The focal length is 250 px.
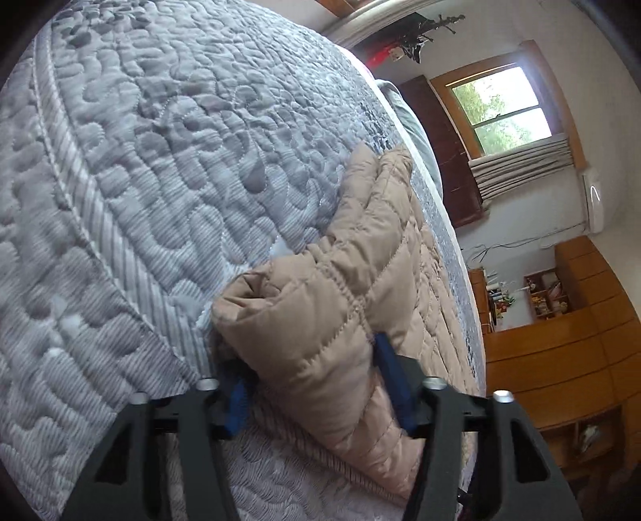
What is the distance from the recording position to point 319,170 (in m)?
0.187

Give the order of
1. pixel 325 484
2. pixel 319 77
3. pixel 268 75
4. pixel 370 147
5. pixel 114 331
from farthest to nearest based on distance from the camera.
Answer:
pixel 370 147, pixel 319 77, pixel 268 75, pixel 325 484, pixel 114 331

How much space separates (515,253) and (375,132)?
10.460 feet

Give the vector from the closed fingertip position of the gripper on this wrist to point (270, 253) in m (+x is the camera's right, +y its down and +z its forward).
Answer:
(-0.027, -0.045, 0.002)

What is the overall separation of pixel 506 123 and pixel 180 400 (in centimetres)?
319.5

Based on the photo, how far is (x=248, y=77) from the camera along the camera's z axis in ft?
0.482

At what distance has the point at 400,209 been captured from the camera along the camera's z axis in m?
0.143

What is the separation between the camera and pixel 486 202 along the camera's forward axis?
2.240m

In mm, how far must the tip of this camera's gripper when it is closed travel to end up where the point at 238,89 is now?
179

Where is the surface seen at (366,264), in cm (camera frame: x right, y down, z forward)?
(2.2, -0.4, 11.2)

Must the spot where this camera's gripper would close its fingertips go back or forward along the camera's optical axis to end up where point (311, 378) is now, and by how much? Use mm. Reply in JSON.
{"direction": "back", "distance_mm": 44}

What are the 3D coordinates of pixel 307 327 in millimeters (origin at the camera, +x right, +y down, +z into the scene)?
(-5, 20, 88)

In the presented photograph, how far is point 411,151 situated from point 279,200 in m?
0.552

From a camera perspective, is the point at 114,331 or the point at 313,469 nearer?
the point at 114,331

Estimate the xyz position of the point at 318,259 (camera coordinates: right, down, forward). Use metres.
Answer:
(-0.001, -0.006, 0.109)

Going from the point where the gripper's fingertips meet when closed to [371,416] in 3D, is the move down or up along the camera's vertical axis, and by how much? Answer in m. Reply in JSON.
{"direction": "down", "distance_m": 0.039}

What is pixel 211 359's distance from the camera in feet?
0.312

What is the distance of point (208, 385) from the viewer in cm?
7.5

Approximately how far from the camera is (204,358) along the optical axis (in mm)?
93

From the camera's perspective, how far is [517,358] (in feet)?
5.025

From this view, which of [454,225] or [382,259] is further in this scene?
[454,225]

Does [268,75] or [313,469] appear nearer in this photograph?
[313,469]

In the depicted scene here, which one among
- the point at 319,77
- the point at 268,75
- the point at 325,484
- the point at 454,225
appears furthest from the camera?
the point at 454,225

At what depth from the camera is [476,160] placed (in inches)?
80.35

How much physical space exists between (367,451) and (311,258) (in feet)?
0.353

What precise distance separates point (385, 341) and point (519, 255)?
3.450 m

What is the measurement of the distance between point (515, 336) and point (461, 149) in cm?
195.6
